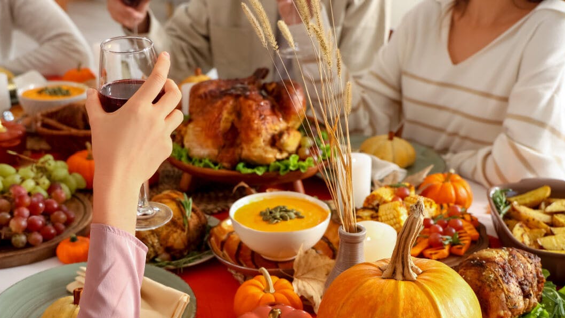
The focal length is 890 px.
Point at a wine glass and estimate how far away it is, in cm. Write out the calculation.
Pixel: (118, 90)
Edge pixels: (120, 36), (151, 228)
Apparent size = √((151 - 120)² + (228 - 36)²) = 194 px
True size ≈ 20.5 cm
Distance = focal length · true size / apparent size = 890 · 20.5 / 194 = 94.0 cm
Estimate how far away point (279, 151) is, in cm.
129.6
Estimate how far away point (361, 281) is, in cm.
89.1
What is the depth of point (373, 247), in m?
1.056
